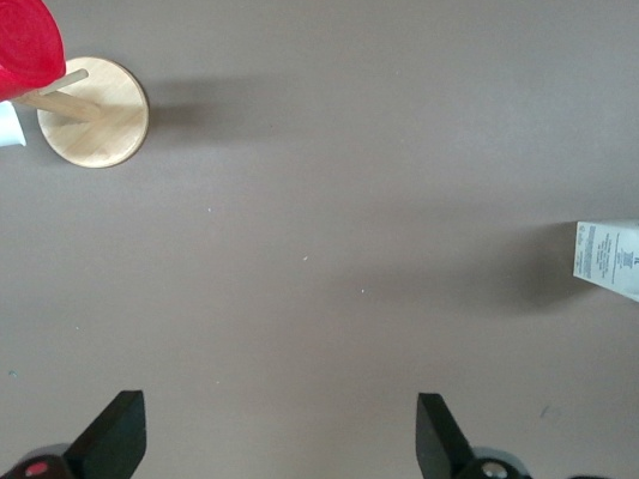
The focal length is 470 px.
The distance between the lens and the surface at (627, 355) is 62 centimetres.
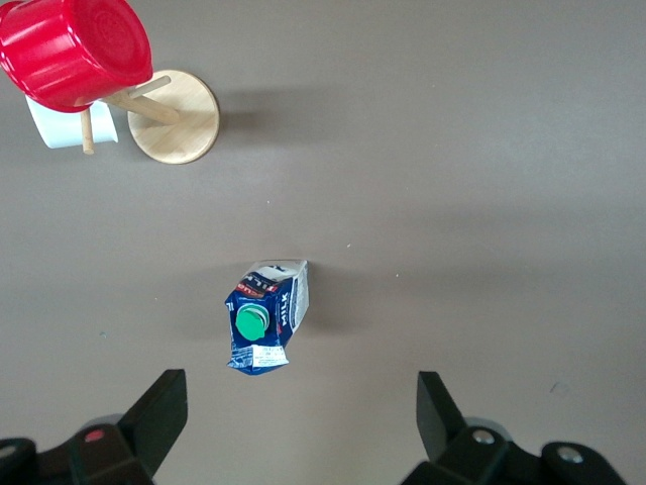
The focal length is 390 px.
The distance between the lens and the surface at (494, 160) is 54 centimetres.
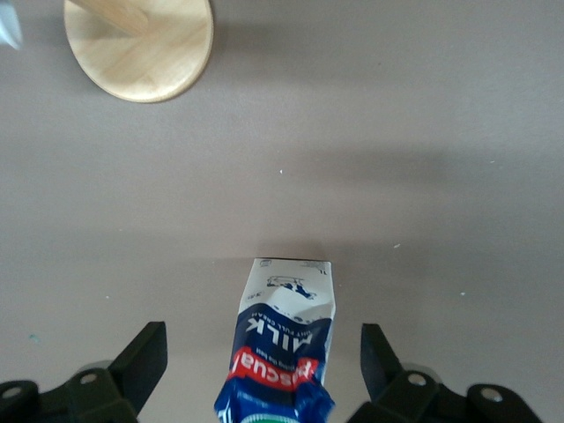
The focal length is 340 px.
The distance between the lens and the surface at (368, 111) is 30 centimetres.
